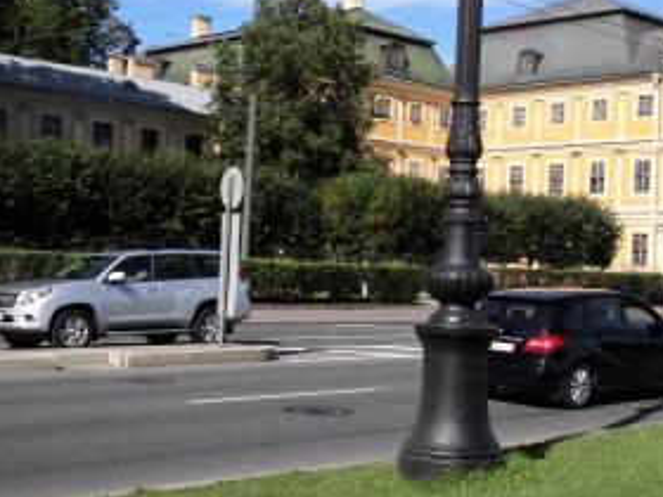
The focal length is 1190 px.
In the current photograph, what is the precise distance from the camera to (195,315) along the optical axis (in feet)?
70.6

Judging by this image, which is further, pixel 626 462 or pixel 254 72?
pixel 254 72

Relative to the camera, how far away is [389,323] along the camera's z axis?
34920 mm

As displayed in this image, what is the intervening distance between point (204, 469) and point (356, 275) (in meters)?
32.2

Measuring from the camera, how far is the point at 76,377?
16109mm

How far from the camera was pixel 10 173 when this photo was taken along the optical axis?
1596 inches

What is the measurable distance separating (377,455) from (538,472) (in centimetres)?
243

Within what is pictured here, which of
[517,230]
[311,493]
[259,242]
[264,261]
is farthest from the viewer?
[517,230]

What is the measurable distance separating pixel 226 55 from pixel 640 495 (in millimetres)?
54976

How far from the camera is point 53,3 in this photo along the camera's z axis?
7516 cm

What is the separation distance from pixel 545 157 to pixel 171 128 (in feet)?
84.9

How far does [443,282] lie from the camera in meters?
8.29

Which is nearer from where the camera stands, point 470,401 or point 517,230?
point 470,401

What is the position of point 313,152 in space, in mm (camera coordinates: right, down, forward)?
(-831, -4621, 57680)

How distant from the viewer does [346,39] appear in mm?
59264

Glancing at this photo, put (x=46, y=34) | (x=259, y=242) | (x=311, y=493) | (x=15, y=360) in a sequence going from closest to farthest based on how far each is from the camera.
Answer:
(x=311, y=493)
(x=15, y=360)
(x=259, y=242)
(x=46, y=34)

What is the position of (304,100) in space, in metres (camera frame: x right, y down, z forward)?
(-1.30, -7.19, 58.20)

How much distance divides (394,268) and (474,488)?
35635mm

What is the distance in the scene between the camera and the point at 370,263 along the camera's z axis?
4312 cm

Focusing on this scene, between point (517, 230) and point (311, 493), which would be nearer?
point (311, 493)

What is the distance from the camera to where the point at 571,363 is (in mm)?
14424

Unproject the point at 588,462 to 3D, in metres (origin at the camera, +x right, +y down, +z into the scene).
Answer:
(1.94, 1.62, 8.88)

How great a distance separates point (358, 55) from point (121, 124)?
13015 millimetres
